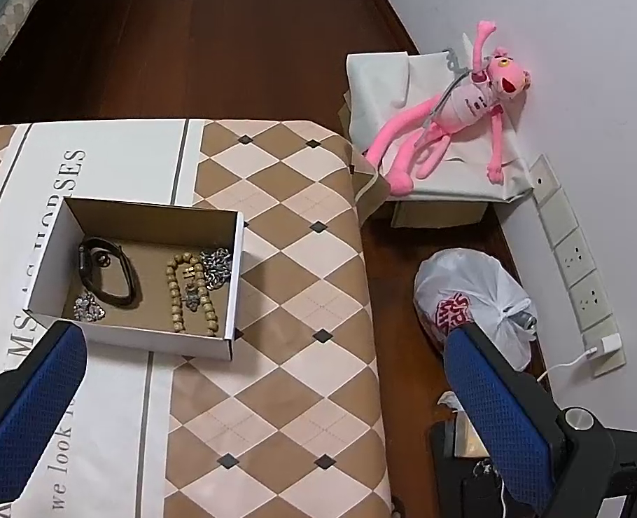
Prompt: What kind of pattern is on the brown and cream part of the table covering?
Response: It has a diamond argyle-style pattern with small black diamonds at some of the corners.

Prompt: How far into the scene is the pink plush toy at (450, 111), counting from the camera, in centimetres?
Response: The camera is 86.8 cm from the pink plush toy at (450, 111).

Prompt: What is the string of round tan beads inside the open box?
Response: It looks like a beaded bracelet.

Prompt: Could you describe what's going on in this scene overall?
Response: A shallow open box holding some jewelry and a black band sits on a covered surface, with two blue gripper pads at the lower edges of the view. To the right, a plush toy lies on a white-covered stand near a wall with a row of sockets, and a tied plastic bag rests on the dark wooden floor.

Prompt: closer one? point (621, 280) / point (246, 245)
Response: That would be point (246, 245).

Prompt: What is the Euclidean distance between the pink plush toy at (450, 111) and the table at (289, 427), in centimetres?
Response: 74.9 cm or so.

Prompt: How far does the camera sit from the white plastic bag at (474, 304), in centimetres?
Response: Maybe 76.3 cm.

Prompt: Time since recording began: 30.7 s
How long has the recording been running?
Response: 30.7 seconds

